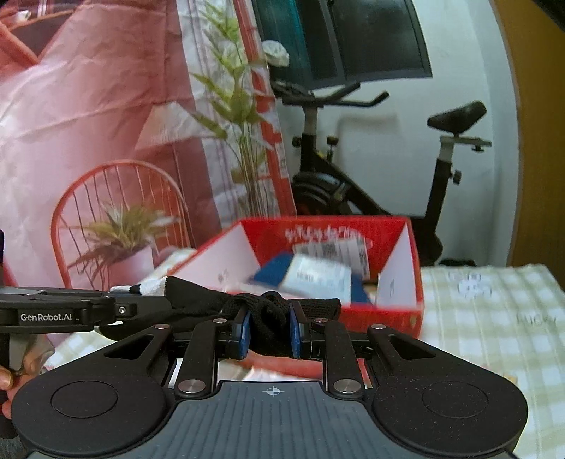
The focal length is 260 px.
Seen from the camera, the red box near (403, 296) lies at a depth of 254 millimeters.
The range from the camera to the black glove near (272, 311) is 129 millimeters.
Seen from the camera, the red-and-white printed backdrop near (88, 105) lies at a depth of 471 millimeters.
From the camera's viewpoint, the farther of the surface at (368, 116) and the blue packet near (317, 275) is the surface at (368, 116).
